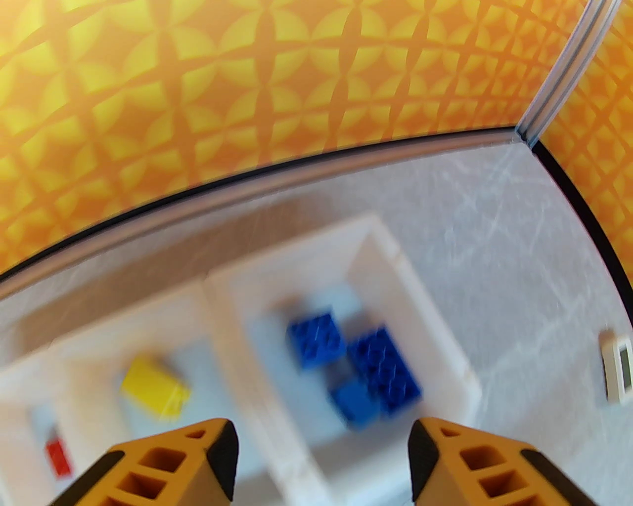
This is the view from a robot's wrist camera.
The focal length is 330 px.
Measured across, the dark blue square lego seen at (317,341) comes to 3.2 cm.
The distance between the lens and the yellow lego seen at (150,387) is 19.5 cm.
The dark blue square lego seen at (317,341) and the yellow lego seen at (150,387) sit about 12.1 cm from each other.
